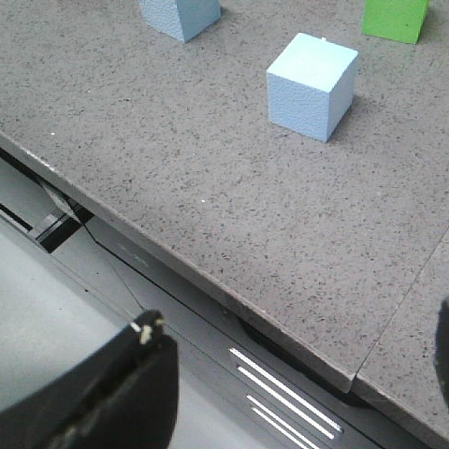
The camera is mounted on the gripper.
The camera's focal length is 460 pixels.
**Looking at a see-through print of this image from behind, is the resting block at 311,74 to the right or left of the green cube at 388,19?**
right

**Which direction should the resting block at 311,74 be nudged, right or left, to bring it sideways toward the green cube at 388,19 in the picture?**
right

